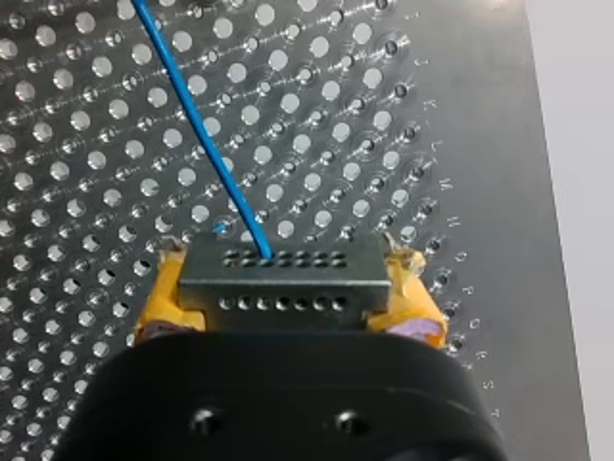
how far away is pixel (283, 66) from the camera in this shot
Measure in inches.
10.6 in

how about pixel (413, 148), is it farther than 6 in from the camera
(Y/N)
Y

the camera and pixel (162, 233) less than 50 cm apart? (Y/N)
Y

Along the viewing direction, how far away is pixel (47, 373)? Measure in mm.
324 mm

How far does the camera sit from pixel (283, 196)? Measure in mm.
290 mm

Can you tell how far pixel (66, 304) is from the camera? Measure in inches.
12.2 in

